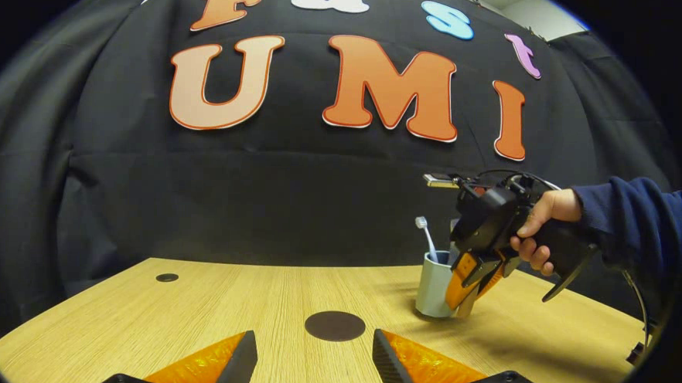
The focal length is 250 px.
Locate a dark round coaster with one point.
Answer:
(335, 325)

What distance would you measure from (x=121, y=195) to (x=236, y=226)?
14.72 inches

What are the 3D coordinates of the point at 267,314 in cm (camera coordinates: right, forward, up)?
(-12.0, 35.0, -23.1)

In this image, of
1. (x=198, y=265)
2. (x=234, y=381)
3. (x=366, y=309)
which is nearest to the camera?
(x=234, y=381)

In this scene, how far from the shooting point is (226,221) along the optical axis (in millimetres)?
587

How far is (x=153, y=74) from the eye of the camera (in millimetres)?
491

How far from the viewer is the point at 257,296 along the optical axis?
418 millimetres

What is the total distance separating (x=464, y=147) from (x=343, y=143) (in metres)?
0.365

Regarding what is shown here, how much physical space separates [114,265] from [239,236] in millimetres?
419

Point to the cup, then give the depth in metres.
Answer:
(433,289), 0.357 metres

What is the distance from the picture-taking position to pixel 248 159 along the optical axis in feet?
1.902

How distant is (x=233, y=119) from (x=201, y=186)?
0.212 metres

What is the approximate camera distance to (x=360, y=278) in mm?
570

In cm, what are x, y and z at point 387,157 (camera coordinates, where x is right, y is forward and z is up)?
(12.1, 63.8, 10.4)

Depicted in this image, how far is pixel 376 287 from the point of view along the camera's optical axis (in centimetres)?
51.8

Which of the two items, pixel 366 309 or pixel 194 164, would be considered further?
pixel 194 164

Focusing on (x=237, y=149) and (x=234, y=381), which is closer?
(x=234, y=381)

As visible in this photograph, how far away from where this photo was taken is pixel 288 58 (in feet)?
1.856

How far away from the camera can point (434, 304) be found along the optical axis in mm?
351
